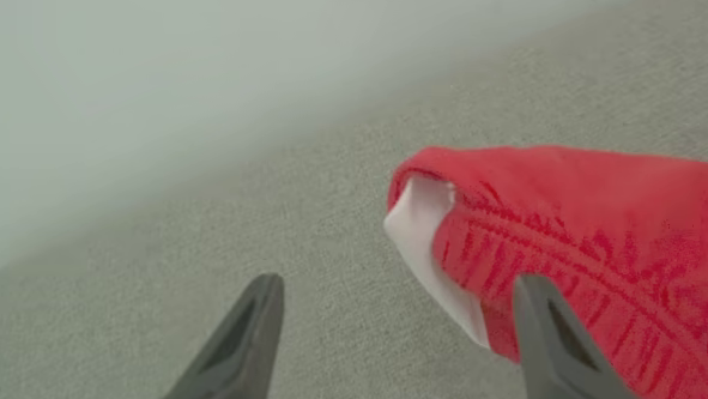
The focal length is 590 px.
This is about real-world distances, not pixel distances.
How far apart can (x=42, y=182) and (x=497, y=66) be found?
0.36m

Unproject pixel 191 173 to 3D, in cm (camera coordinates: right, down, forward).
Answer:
(-13.6, -2.2, 50.1)

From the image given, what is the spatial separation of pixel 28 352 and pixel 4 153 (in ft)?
0.70

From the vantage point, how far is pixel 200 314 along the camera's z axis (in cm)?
26.7

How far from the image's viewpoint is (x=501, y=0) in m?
0.47

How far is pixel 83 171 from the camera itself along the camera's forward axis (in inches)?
18.62

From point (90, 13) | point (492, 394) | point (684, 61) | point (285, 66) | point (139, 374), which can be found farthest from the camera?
point (285, 66)

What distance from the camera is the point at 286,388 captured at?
0.23m

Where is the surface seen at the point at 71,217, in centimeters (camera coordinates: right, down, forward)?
(-23.5, 1.5, 49.9)

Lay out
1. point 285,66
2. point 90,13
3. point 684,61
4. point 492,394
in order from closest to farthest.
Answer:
point 492,394
point 684,61
point 90,13
point 285,66

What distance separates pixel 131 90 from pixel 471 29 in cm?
26.8

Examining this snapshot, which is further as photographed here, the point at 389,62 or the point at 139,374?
the point at 389,62

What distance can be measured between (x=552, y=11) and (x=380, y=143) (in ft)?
0.88

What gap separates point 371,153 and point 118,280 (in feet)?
0.48

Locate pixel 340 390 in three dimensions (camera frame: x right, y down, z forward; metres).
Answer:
(-0.005, 0.072, 0.219)

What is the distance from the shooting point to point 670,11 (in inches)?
12.55

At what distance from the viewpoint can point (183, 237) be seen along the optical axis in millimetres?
311

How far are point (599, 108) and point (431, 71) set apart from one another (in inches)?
9.25

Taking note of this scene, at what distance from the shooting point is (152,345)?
26.4cm

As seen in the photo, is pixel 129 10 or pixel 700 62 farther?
pixel 129 10

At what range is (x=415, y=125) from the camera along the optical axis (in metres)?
0.32

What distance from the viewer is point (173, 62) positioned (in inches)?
17.09
